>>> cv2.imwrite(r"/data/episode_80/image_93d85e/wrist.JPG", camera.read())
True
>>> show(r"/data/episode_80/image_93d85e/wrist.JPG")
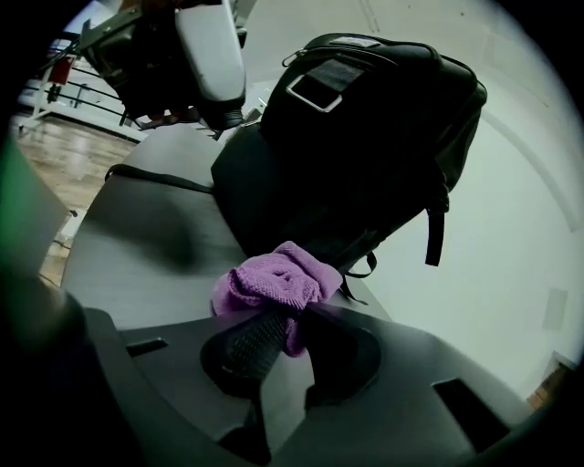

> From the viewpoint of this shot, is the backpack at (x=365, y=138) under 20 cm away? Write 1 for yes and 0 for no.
1
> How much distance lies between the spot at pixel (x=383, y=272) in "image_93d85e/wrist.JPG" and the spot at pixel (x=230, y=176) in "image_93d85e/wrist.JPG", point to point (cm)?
approx. 69.9 cm
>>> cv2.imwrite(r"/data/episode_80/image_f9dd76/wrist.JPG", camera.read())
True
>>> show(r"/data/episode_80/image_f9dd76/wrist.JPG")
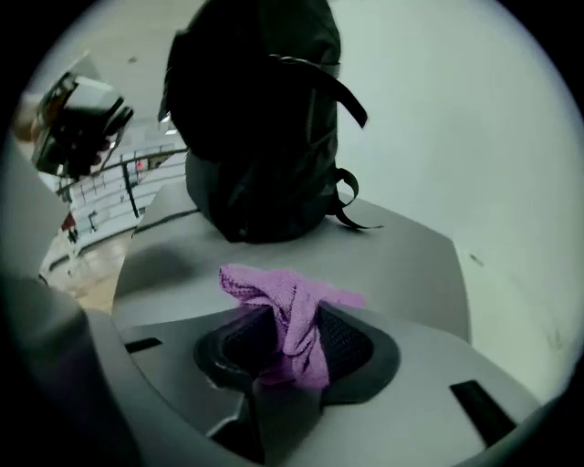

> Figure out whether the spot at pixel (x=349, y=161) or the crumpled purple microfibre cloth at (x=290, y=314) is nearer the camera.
the crumpled purple microfibre cloth at (x=290, y=314)
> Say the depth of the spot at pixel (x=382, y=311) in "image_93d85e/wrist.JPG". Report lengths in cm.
approx. 47.9 cm
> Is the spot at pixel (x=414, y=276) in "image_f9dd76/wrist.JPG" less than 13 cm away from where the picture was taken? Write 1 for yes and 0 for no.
0
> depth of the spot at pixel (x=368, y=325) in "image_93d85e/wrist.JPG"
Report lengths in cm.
approx. 6.2 cm
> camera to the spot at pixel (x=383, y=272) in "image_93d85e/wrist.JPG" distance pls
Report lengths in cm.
approx. 57.7 cm
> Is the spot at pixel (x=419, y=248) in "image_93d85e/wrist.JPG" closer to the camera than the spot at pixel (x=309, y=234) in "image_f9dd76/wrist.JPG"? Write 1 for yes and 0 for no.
0
